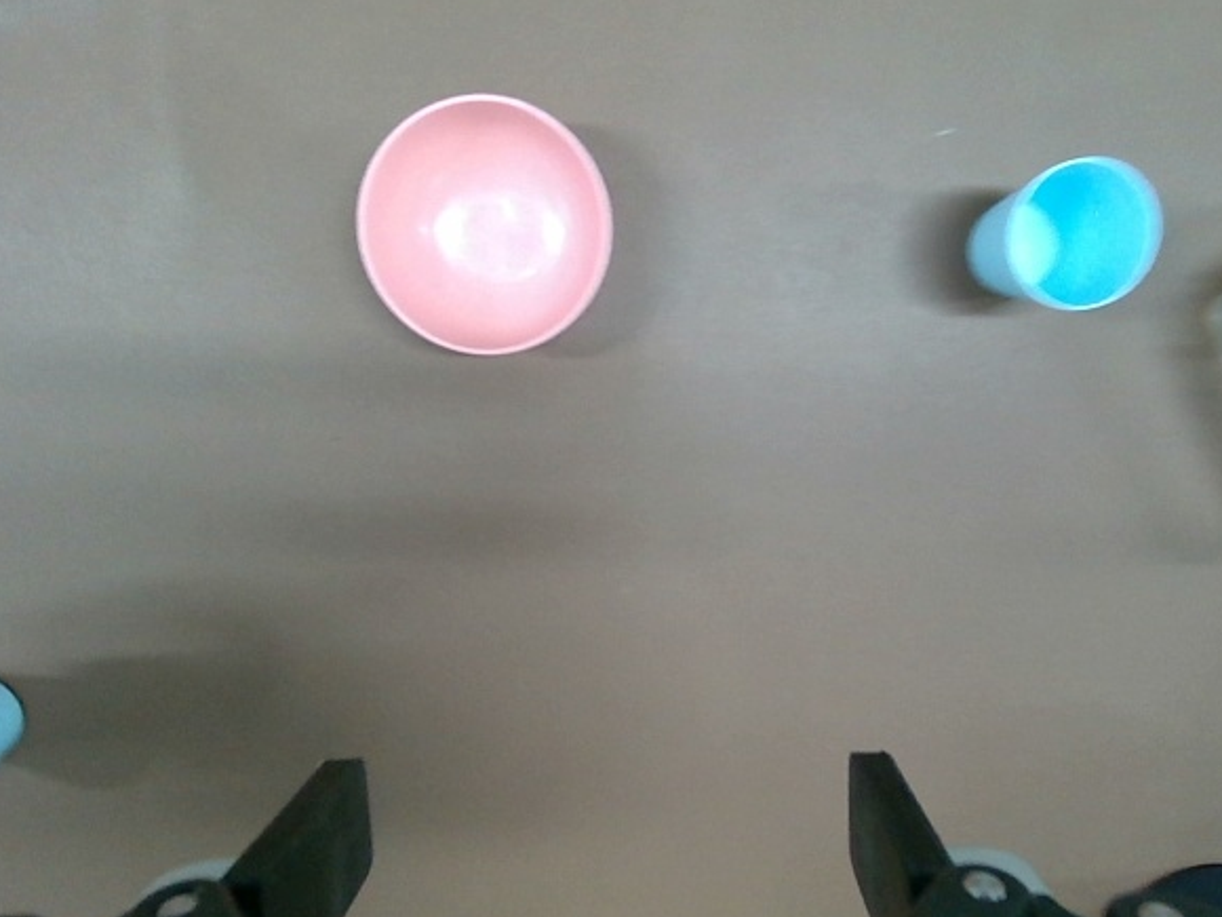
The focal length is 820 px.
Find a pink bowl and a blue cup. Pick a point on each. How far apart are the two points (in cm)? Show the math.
Pink bowl: at (485, 230), depth ≈ 46.7 cm
Blue cup: at (1071, 241), depth ≈ 47.1 cm
Offset across the image ≈ 33.9 cm
Depth offset = 47.1 − 46.7 = 0.4 cm
Distance = √(offset across the image² + depth offset²) = √(33.9² + 0.4²) = 33.9 cm
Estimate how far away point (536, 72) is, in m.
0.466
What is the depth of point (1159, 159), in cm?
48.0
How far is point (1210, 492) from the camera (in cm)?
51.9
